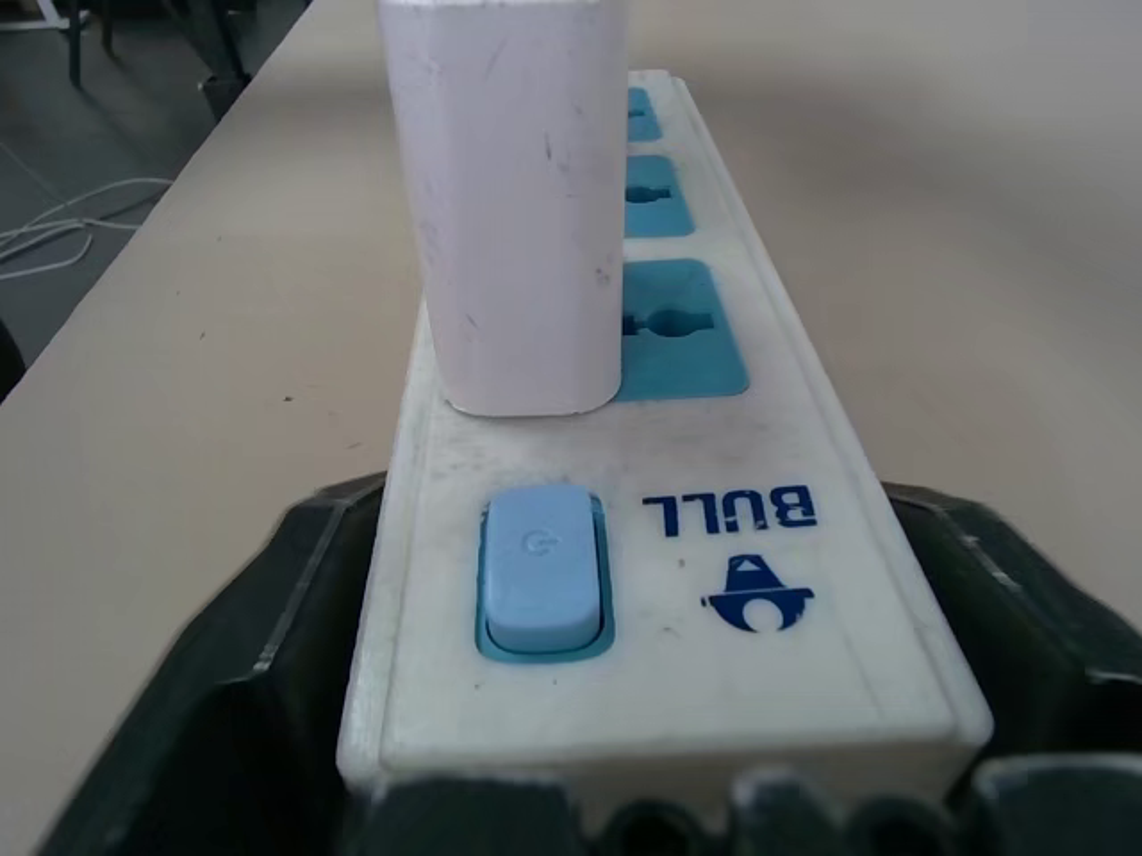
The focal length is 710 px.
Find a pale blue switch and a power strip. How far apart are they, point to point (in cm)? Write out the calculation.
Pale blue switch: pixel (541, 560), depth ~ 6.7 cm
Power strip: pixel (782, 641), depth ~ 6.4 cm
Offset across the image ~ 2.3 cm
Depth offset = 6.7 - 6.4 = 0.3 cm
Straight-line distance = sqrt(offset across the image**2 + depth offset**2) = sqrt(2.3**2 + 0.3**2) = 2.3 cm
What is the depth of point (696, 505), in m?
0.07
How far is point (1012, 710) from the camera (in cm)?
6.3
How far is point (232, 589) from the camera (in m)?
0.07
